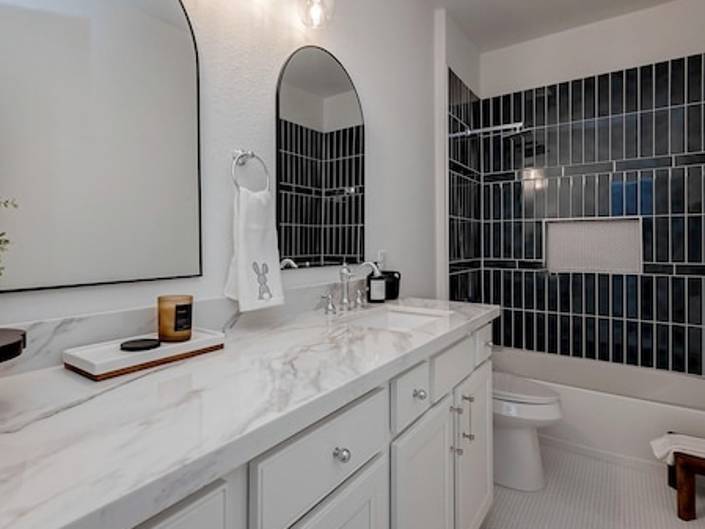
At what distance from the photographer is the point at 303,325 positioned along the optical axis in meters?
1.38

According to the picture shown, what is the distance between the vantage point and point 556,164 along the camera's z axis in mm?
3045

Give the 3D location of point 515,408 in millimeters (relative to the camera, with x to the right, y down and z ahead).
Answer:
(762, 676, 2116)

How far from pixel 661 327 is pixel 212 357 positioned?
2.86 meters

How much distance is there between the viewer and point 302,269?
5.28ft

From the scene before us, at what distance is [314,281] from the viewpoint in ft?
5.49

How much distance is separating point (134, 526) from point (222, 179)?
37.5 inches

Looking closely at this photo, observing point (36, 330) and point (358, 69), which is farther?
point (358, 69)

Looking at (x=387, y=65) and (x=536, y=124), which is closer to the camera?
(x=387, y=65)

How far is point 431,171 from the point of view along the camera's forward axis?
2.58 metres

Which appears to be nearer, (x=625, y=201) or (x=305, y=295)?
(x=305, y=295)

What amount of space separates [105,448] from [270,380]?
33 cm

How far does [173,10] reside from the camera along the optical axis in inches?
42.6

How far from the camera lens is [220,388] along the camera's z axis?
773 mm

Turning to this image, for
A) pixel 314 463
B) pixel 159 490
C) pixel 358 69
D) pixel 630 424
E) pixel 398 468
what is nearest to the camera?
pixel 159 490

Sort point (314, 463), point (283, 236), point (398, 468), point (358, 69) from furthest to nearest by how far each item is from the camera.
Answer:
1. point (358, 69)
2. point (283, 236)
3. point (398, 468)
4. point (314, 463)

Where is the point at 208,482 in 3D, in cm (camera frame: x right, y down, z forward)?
(-19, 28, 55)

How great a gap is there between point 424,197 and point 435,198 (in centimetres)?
16

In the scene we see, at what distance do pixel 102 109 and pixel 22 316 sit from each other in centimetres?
50

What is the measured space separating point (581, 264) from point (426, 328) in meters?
2.12

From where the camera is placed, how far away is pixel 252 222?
50.4 inches

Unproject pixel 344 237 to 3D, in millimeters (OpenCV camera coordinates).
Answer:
(-40, -118, 1808)

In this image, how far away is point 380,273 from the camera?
1.93 meters
